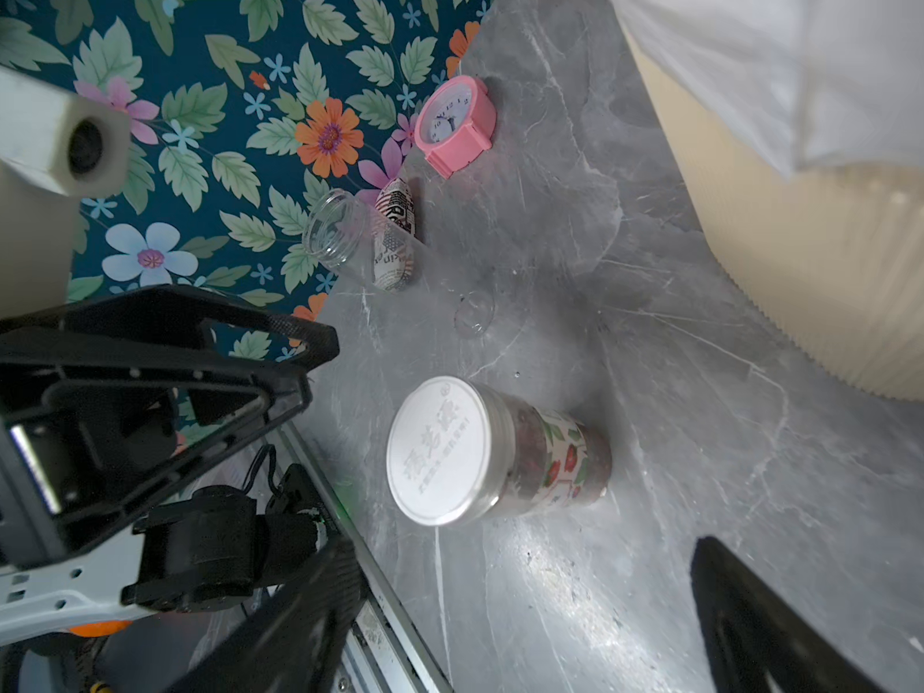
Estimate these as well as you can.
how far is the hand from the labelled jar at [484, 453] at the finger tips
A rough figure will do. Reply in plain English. It's 7 centimeters.
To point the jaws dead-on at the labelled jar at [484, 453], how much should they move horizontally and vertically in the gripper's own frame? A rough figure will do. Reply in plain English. Move the gripper 1 centimeter to the left and 3 centimeters down.
